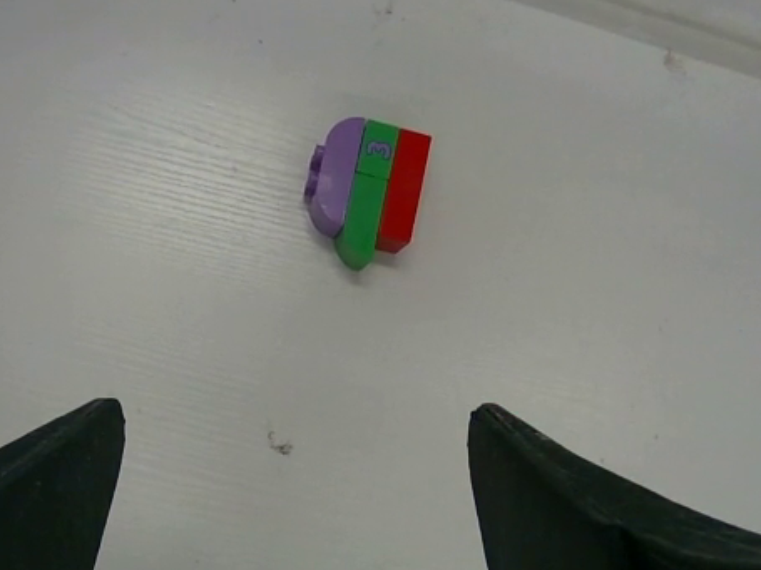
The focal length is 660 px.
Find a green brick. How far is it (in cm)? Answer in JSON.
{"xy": [378, 137], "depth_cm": 36.0}
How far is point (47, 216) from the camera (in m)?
0.365
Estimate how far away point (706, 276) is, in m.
0.416
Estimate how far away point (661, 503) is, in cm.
8.9
